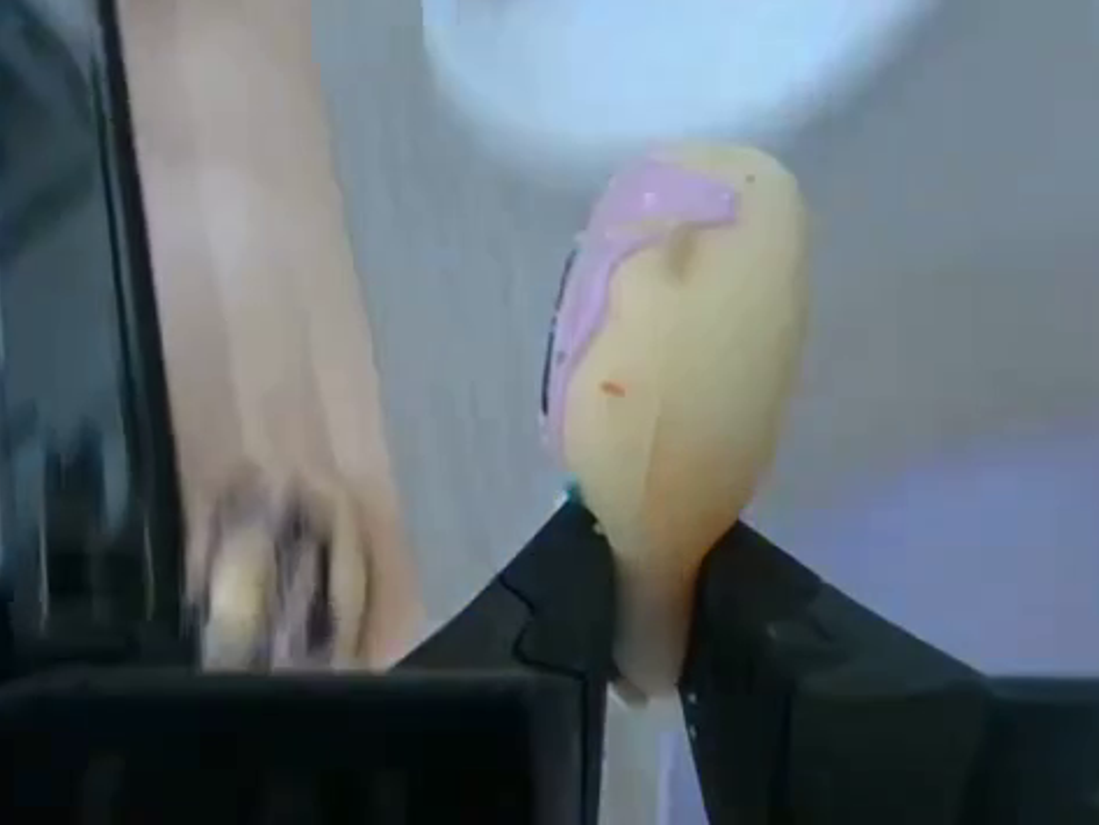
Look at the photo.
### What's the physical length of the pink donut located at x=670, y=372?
Roughly 55 millimetres.

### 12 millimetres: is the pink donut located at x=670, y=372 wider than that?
Yes

